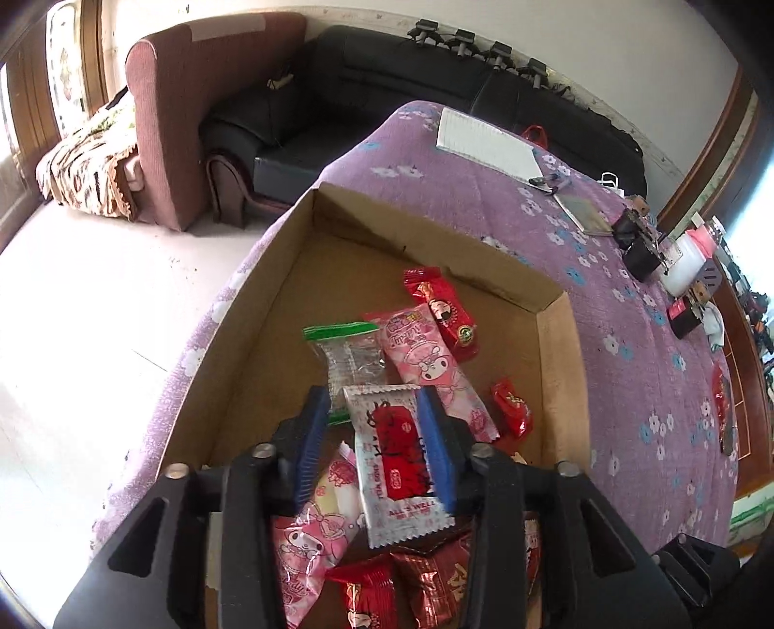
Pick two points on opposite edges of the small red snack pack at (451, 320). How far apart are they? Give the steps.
Real span ≈ 6.7 cm
Edges: (416, 269), (475, 354)
Span in pixels = √((475 − 416)² + (354 − 269)²) = 103 px
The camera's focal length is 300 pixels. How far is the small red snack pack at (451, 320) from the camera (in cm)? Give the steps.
Depth = focal length × real span / span in pixels = 300 × 6.7 / 103 = 19.5 cm
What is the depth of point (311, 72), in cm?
103.5
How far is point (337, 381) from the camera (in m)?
0.134
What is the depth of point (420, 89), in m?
1.022
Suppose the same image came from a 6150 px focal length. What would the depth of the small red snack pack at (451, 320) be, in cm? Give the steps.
Depth = focal length × real span / span in pixels = 6150 × 6.7 / 103 = 400.0 cm
